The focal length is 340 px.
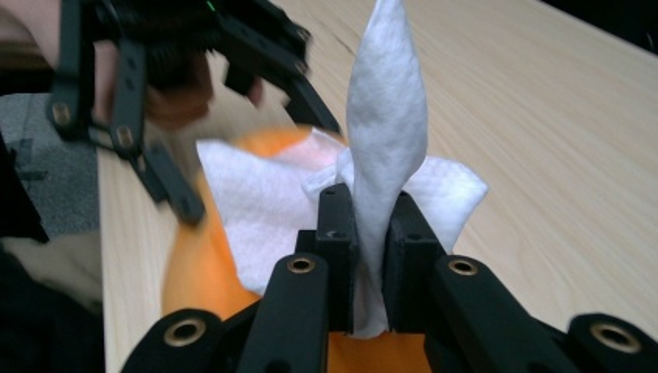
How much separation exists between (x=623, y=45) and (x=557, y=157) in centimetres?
26.7

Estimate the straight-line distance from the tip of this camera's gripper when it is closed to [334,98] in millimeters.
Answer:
231

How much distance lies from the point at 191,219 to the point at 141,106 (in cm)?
5.4

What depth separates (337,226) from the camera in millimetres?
76

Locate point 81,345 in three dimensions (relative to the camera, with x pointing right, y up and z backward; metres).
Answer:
(-0.160, -0.103, -0.217)

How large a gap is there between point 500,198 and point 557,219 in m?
0.040

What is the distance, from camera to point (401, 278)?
2.89 inches

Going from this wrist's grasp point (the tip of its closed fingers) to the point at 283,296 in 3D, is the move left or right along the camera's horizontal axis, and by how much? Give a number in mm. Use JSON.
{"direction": "left", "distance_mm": 17}

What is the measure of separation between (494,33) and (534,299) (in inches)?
14.16

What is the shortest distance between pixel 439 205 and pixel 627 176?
0.890 feet

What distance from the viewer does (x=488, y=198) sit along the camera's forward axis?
0.250 m

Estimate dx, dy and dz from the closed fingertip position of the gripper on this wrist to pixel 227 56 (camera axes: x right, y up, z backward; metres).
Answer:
(-0.064, 0.077, -0.070)

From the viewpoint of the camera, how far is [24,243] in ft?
0.994

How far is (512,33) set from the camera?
0.430 m

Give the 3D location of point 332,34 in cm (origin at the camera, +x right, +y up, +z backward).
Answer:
(0.5, 18.4, -40.9)

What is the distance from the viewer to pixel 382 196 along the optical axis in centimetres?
8.0

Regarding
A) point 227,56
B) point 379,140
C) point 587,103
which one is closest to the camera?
point 379,140

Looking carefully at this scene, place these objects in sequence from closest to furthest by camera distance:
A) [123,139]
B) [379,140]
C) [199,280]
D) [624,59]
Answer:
[379,140] → [199,280] → [123,139] → [624,59]

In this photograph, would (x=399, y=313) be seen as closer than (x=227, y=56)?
Yes

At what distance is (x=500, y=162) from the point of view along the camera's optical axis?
0.275 m

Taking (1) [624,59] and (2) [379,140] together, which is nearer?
(2) [379,140]

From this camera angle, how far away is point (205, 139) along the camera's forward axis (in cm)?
28.2

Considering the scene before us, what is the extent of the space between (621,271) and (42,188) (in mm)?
1448

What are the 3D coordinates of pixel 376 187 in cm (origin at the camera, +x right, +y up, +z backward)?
(1.1, 0.0, -7.9)

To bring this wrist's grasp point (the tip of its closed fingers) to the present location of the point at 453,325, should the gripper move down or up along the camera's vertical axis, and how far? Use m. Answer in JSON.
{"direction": "down", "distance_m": 0.017}

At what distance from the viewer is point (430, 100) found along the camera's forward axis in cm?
32.7

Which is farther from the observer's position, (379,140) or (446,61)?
(446,61)
